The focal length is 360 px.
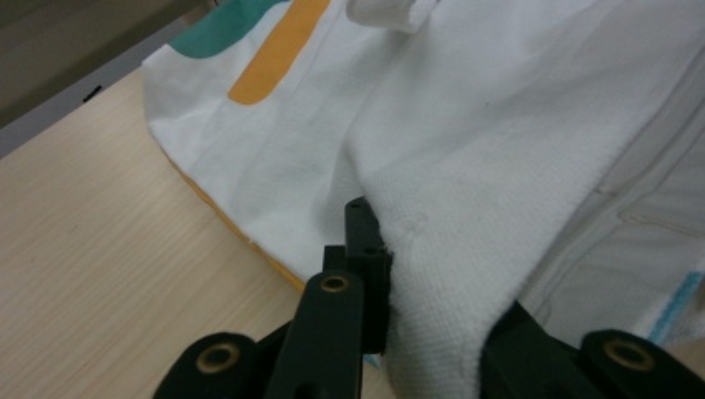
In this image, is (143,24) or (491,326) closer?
(491,326)

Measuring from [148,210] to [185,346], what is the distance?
0.400 feet

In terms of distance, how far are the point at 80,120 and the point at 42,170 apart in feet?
0.235

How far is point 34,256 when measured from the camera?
0.887ft

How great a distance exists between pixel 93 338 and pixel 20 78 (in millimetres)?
1482

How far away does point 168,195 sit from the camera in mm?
277

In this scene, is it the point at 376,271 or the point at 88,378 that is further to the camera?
the point at 88,378

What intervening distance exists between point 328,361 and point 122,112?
0.413 m

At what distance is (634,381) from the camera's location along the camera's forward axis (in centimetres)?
5.1

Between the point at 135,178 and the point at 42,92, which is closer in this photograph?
the point at 135,178

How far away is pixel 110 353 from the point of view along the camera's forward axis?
20.4cm

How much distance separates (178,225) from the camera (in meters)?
0.254

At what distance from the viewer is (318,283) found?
0.073 metres

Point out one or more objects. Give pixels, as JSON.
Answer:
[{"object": "white cloth", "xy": [466, 206]}]

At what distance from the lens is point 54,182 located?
326 millimetres

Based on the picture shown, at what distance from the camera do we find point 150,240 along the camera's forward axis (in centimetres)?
25.2

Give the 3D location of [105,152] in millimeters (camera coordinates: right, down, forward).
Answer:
(-231, -45, 335)

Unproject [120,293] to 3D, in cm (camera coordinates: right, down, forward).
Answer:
(-14.9, 6.0, 23.0)
